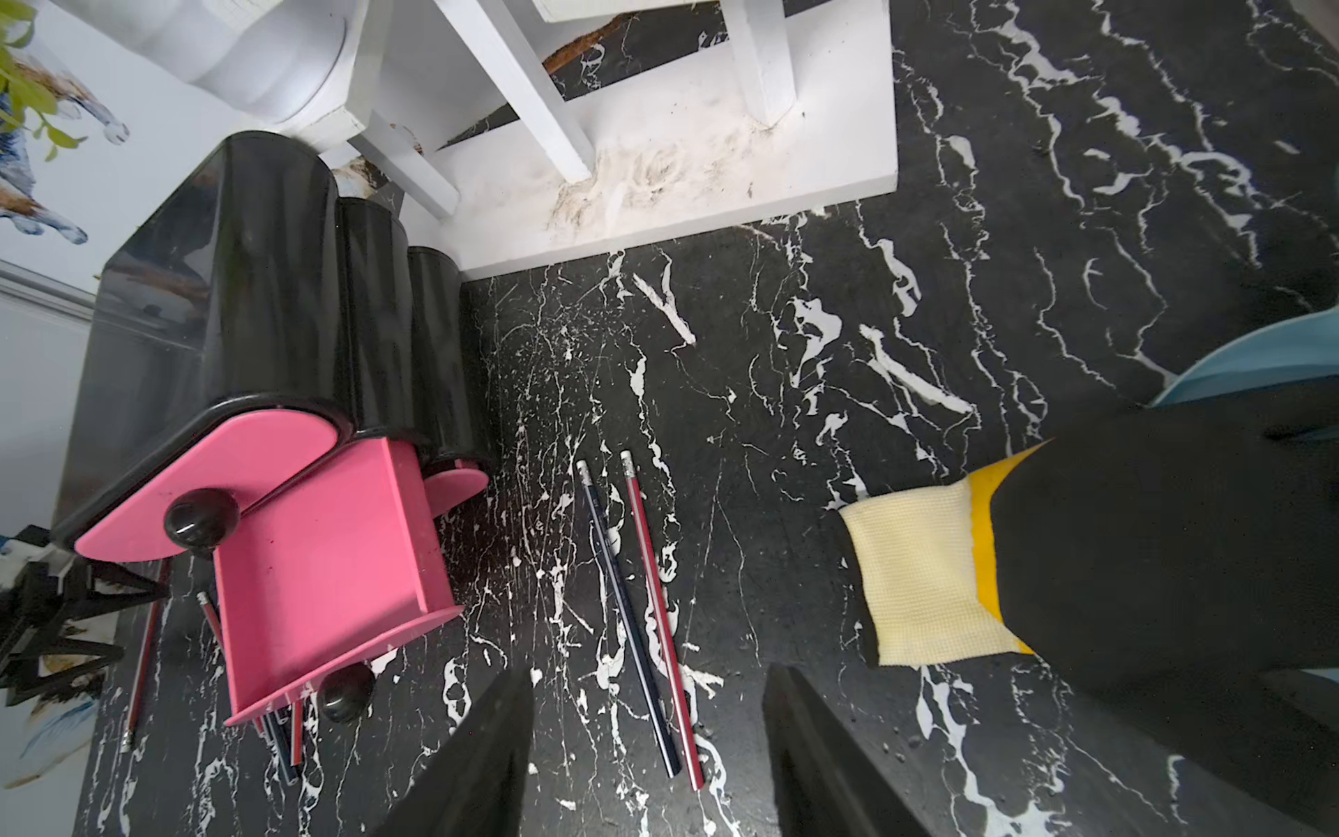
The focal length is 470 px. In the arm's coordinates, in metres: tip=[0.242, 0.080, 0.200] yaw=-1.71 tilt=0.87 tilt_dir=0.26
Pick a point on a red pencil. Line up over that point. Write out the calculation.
Red pencil: pixel (630, 469)
Going straight down, the gripper lands at: (798, 628)
Error right in the image ≈ -0.103 m
Error up in the image ≈ 0.092 m
Image right, in the arm's axes = (cos(yaw), sin(yaw)) = (cos(-1.71), sin(-1.71)) = (-0.139, -0.990)
Image up, in the arm's axes = (-sin(yaw), cos(yaw)) = (0.990, -0.139)
Move = error right × image right + error up × image up = -0.103 × (-0.139, -0.990) + 0.092 × (0.990, -0.139) = (0.105, 0.089) m
Target = tip + move = (0.242, 0.080) + (0.105, 0.089) = (0.347, 0.169) m
Length of the move = √(0.105² + 0.089²) = 0.138 m
Already lined up (within 0.02 m)? 0.138 ≥ 0.02, so no
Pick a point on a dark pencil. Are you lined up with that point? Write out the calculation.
Dark pencil: pixel (607, 556)
Going straight down, the gripper lands at: (798, 628)
Error right in the image ≈ -0.118 m
Error up in the image ≈ 0.038 m
Image right, in the arm's axes = (cos(yaw), sin(yaw)) = (cos(-1.71), sin(-1.71)) = (-0.139, -0.990)
Image up, in the arm's axes = (-sin(yaw), cos(yaw)) = (0.990, -0.139)
Move = error right × image right + error up × image up = -0.118 × (-0.139, -0.990) + 0.038 × (0.990, -0.139) = (0.054, 0.112) m
Target = tip + move = (0.242, 0.080) + (0.054, 0.112) = (0.296, 0.192) m
Length of the move = √(0.054² + 0.112²) = 0.124 m
Lined up (within 0.02 m)? 0.124 ≥ 0.02, so no
